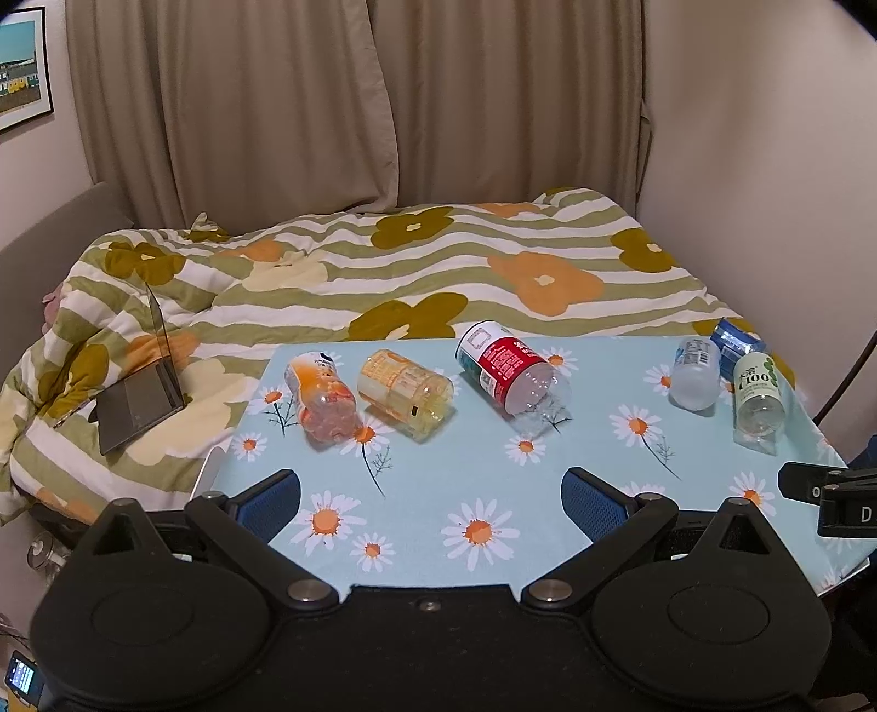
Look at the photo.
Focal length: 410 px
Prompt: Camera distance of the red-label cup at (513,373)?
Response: 14.9 in

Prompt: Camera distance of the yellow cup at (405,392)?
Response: 14.6 in

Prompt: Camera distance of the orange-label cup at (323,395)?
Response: 14.5 in

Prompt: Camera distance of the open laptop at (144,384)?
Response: 30.0 in

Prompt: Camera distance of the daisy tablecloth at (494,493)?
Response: 13.6 in

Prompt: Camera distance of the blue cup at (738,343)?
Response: 15.6 in

